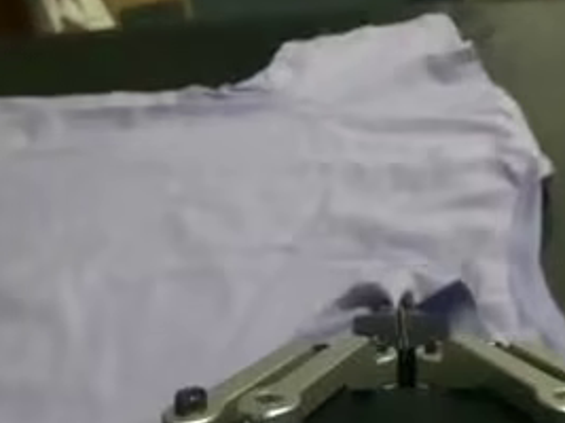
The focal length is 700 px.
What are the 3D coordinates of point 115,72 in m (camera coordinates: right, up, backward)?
(-0.147, 0.125, -0.636)

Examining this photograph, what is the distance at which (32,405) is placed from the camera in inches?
13.64

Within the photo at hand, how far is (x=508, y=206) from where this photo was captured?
0.375 metres

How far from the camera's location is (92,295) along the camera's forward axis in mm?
403

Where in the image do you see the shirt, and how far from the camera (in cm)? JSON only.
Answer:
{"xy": [149, 223], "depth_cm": 44.5}

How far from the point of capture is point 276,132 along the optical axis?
49.5cm

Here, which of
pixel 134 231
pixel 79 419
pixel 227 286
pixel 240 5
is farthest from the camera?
pixel 240 5

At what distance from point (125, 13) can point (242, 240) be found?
8.869ft

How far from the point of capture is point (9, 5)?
54.58 inches

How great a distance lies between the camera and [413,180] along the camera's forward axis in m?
0.419

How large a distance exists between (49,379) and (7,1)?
1202mm

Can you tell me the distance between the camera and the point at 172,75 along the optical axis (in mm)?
610

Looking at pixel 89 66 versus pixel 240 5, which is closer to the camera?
pixel 89 66

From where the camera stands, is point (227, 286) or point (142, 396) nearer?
point (142, 396)

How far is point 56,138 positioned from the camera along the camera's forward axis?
21.93 inches

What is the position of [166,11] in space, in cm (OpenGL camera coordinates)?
(-48.3, 84.3, -295.1)

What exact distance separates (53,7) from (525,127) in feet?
3.739

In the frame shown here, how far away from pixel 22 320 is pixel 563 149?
0.330 metres
